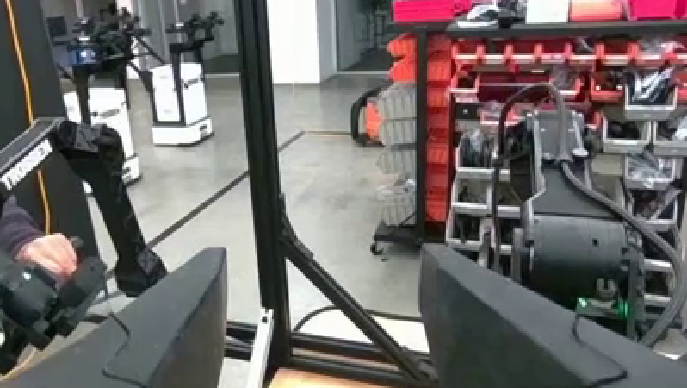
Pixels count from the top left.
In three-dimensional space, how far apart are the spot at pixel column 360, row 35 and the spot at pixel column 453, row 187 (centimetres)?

Around 387.1 centimetres.

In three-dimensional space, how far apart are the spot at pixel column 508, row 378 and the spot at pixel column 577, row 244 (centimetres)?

Around 35.0 centimetres.

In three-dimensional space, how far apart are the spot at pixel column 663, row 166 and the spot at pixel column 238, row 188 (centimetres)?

Around 283.2 centimetres.

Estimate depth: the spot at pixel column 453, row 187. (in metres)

2.507 metres from the camera.

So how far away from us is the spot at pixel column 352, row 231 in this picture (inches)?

136.5 inches, roughly.

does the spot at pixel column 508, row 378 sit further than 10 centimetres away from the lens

no

